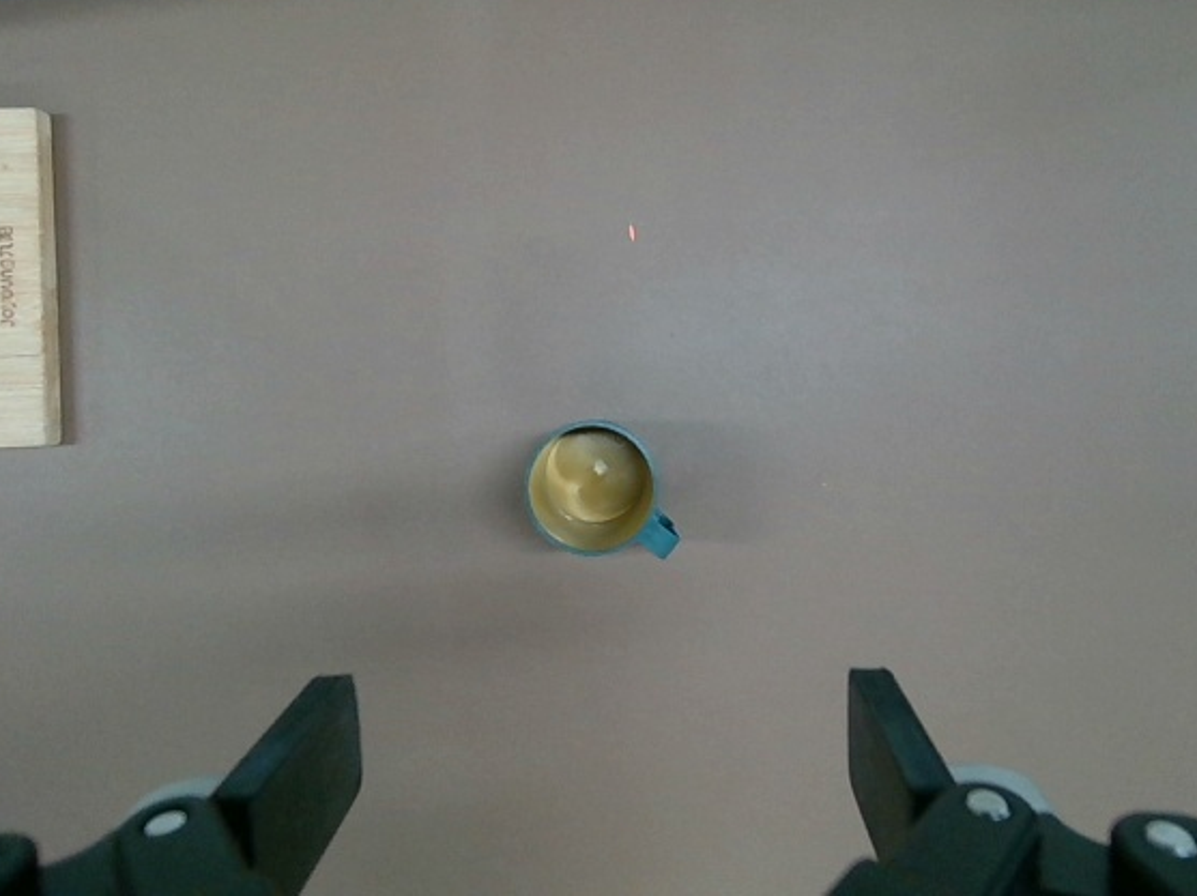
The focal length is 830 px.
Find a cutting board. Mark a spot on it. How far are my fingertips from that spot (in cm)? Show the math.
Where the fingertips would meet: pixel (603, 686), depth ~ 16.4 cm
Cutting board: pixel (11, 230), depth ~ 57.6 cm
Ahead = object depth - fingertip depth = 57.6 - 16.4 = 41.2 cm
Right of the fingertips ~ -44.1 cm
Down from the fingertips ~ -16.7 cm
Distance = sqrt(ahead**2 + right**2 + down**2) = sqrt(41.2**2 + (-44.1)**2 + (-16.7)**2) = 62.6 cm
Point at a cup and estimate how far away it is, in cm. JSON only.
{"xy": [594, 475], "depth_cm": 59.9}
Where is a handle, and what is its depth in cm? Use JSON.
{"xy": [660, 536], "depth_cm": 52.4}
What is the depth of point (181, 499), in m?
0.59
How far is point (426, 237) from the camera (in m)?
0.60
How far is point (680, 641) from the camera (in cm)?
60.2
